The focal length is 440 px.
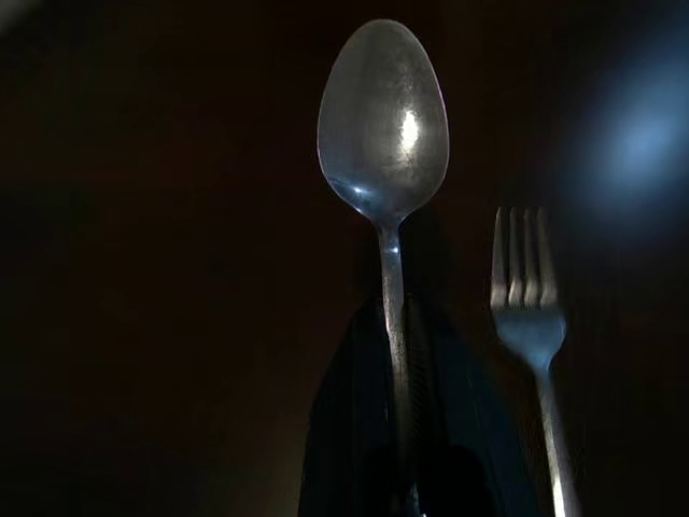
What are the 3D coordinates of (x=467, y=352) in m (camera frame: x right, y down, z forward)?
(0.023, 0.019, 0.082)

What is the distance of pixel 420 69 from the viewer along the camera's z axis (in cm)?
11.7

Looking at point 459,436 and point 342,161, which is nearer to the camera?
point 459,436

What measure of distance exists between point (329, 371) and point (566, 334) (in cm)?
9.8

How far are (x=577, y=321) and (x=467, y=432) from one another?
0.335 feet

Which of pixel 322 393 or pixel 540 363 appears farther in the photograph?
pixel 540 363

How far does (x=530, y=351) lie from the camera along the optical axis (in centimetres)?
13.4

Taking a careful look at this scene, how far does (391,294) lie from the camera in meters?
0.104

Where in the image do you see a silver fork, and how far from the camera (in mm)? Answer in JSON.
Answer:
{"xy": [523, 296], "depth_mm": 139}

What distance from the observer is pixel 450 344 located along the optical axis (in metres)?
0.082

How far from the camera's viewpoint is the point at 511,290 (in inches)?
5.54

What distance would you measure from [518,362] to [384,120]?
0.083 m

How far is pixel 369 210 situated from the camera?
116 mm

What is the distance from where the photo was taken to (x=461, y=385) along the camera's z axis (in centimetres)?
7.4

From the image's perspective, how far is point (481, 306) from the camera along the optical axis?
0.465 ft

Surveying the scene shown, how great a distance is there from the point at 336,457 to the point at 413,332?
0.030 metres

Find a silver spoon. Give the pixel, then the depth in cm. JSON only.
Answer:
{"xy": [383, 119], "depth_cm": 11.3}

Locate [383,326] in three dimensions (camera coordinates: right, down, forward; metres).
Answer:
(0.008, 0.015, 0.088)
